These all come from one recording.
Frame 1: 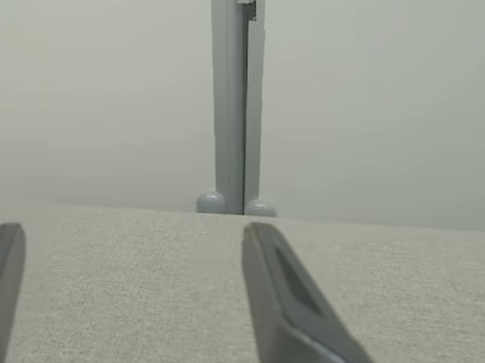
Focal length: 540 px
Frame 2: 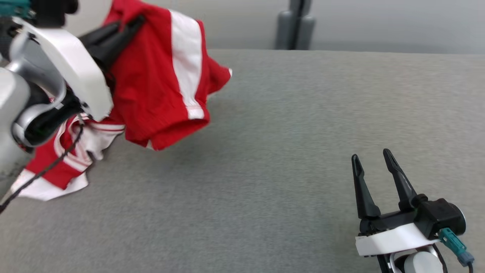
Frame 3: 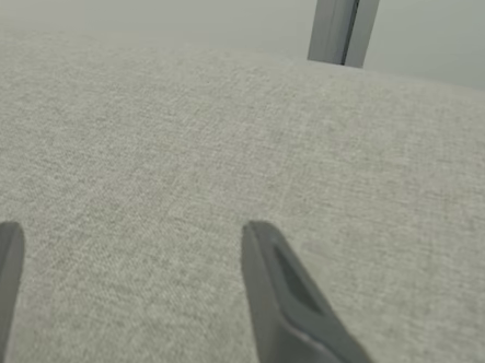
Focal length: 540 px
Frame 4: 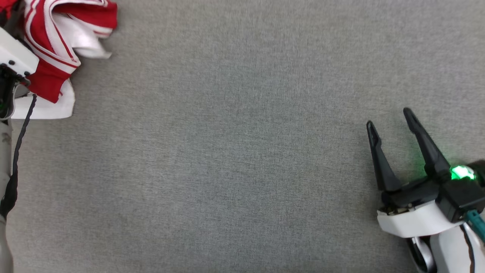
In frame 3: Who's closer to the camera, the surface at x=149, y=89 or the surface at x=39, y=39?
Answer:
surface at x=149, y=89
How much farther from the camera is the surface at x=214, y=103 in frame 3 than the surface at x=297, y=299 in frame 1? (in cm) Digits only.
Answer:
13.4
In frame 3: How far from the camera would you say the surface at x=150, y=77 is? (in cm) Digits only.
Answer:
24.3
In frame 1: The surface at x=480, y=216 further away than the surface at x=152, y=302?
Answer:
yep
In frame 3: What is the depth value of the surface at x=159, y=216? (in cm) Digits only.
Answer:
15.1
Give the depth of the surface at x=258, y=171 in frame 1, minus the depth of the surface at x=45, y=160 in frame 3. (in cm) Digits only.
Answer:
54.6
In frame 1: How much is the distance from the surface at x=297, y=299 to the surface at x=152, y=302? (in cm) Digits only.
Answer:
22.4
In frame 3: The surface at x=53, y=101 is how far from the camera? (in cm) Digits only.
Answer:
20.7
